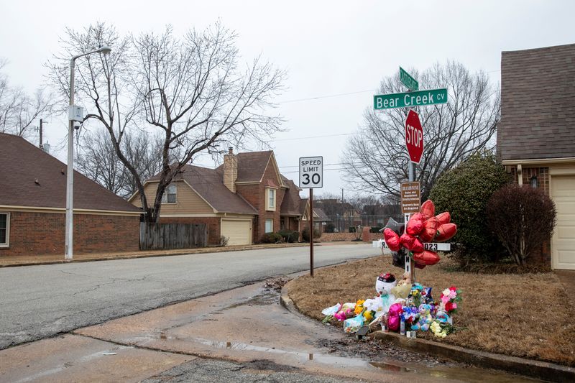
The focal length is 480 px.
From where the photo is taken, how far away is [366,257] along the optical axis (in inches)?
778

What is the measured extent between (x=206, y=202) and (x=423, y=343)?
3059 centimetres

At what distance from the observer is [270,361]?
5.31 metres

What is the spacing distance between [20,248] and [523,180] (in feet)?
68.4

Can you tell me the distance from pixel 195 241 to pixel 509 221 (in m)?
25.7

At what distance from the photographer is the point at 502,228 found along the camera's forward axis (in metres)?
10.5

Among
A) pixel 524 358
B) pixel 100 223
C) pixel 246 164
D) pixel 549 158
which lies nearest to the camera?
pixel 524 358

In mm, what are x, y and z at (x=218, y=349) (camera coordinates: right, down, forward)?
(-833, 1920, 5801)

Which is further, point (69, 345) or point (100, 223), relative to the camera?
point (100, 223)

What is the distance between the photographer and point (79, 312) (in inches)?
307

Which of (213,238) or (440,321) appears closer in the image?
(440,321)

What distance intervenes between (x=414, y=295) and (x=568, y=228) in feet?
23.4

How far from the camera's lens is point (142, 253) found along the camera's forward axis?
2383cm

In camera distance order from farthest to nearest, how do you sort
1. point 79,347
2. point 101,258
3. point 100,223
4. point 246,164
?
1. point 246,164
2. point 100,223
3. point 101,258
4. point 79,347

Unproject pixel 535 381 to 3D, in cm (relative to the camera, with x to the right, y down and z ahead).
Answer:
(240, 184, 462)

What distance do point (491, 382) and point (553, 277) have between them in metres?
6.12

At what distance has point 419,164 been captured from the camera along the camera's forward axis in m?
33.8

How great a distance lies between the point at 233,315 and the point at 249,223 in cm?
3196

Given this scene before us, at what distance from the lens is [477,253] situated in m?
11.4

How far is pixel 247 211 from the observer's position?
38.8m

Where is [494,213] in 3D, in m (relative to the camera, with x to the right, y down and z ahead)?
(4.54, 0.49, 10.50)

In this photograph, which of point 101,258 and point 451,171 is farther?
point 101,258

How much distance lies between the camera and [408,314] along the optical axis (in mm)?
5969
